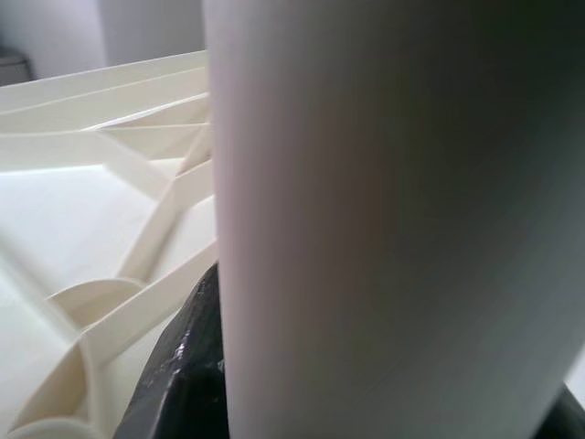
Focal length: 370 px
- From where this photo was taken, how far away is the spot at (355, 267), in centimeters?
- 5.5 centimeters
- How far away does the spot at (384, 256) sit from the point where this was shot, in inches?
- 2.1 inches
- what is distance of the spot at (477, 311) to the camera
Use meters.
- 0.056 meters
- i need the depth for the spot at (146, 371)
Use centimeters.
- 6.4 centimeters
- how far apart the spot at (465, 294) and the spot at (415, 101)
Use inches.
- 1.2 inches
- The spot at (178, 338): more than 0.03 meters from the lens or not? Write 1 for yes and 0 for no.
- 1
